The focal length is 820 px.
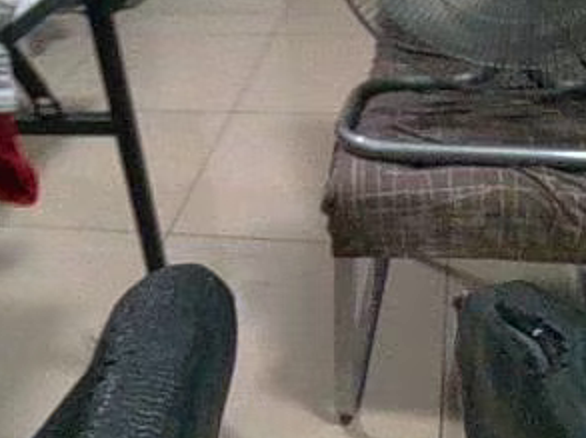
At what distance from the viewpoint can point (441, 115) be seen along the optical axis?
3.407 ft

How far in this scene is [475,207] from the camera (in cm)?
91.1

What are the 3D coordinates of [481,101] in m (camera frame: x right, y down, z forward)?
(0.245, -0.153, 1.080)

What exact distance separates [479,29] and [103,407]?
3.082ft

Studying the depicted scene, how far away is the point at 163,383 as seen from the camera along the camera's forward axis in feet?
0.230

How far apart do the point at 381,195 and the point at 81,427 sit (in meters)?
0.871

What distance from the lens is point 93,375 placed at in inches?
2.86

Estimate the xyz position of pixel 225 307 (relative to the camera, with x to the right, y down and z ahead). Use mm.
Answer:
(-8, 10, 91)

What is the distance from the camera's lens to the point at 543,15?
3.062 ft

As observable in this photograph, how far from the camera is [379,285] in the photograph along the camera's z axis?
1376 mm

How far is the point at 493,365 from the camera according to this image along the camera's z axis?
3.46 inches

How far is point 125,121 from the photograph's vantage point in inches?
37.69

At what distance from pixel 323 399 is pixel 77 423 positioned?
117.6 cm

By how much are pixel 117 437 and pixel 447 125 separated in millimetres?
981

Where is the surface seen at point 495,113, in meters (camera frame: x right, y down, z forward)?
(0.254, -0.132, 1.042)

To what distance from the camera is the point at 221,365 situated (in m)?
0.084

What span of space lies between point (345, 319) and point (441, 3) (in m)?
0.405

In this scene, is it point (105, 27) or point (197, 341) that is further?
point (105, 27)
